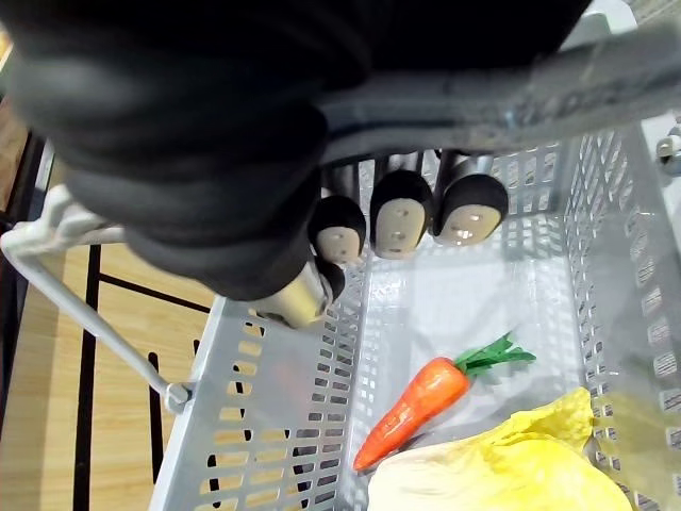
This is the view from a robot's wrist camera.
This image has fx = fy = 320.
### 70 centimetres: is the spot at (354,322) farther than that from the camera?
No

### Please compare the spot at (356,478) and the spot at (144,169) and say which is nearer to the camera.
spot at (144,169)

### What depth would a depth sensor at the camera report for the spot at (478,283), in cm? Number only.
32.4

